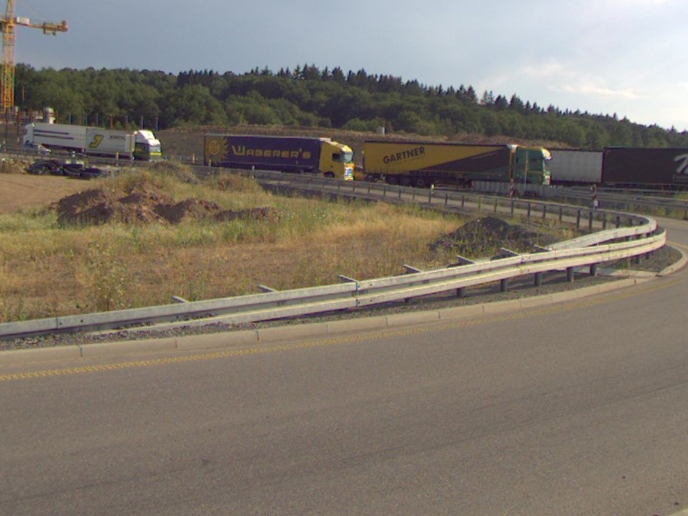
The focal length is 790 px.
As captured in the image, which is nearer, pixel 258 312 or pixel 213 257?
pixel 258 312

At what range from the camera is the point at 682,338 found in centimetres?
922

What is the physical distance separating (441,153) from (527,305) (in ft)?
199

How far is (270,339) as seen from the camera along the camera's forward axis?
8.25 metres

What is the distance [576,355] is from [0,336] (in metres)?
5.59

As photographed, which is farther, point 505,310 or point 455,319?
point 505,310

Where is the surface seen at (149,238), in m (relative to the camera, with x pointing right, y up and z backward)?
(-5.08, 0.47, -20.24)

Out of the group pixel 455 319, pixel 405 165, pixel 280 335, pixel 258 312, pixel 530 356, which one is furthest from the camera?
pixel 405 165

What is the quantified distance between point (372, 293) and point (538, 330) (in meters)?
2.19

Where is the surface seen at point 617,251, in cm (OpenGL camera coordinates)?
(624, 18, -1906)

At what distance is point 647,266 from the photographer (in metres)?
18.2

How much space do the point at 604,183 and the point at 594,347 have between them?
5703 centimetres

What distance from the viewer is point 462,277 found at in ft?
39.7

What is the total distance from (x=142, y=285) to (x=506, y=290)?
578 centimetres

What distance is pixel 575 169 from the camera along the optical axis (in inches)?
3000

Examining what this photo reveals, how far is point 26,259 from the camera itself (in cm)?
1483

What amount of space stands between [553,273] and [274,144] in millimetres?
64512

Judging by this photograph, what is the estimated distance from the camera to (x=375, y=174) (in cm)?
7059

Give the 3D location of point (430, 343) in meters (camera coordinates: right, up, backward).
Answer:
(0.88, -0.84, -8.45)

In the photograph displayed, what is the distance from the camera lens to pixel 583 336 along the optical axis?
9.16 meters

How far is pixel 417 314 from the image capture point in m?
10.4

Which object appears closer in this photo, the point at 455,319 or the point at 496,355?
the point at 496,355

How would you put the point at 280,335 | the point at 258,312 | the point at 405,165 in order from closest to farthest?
the point at 280,335 → the point at 258,312 → the point at 405,165
